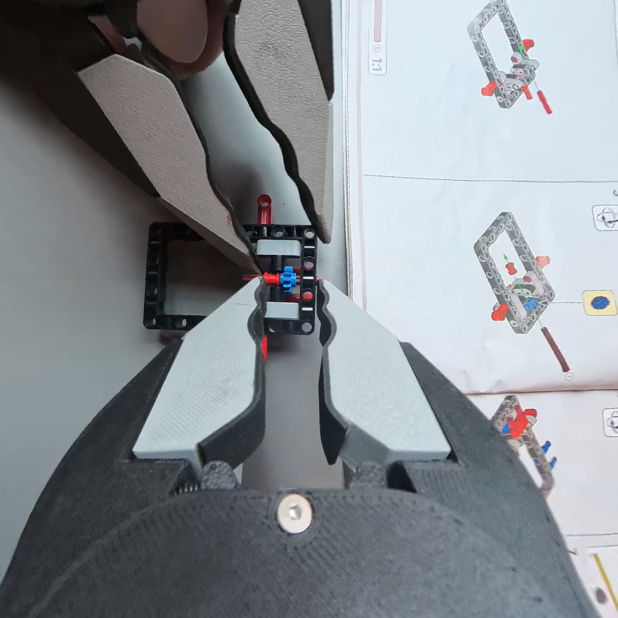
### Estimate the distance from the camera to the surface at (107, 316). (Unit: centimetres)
16.1 cm

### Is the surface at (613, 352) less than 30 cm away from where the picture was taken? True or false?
true

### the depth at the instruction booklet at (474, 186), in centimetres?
18.5 cm

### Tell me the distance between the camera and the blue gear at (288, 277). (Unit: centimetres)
15.0 cm

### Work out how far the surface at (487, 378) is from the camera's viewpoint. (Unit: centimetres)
17.3 cm

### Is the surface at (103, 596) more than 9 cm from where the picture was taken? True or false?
false

